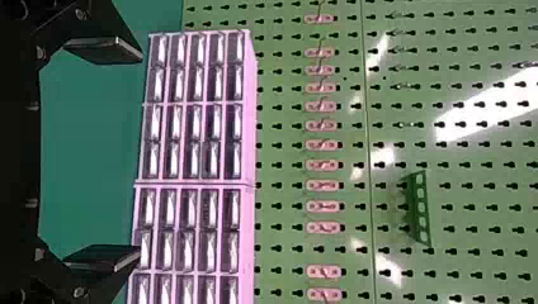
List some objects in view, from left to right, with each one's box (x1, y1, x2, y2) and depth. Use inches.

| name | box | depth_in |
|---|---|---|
| pink drawer organizer | [127, 30, 258, 304] | 20.9 |
| green metal pegboard | [184, 0, 538, 304] | 25.5 |

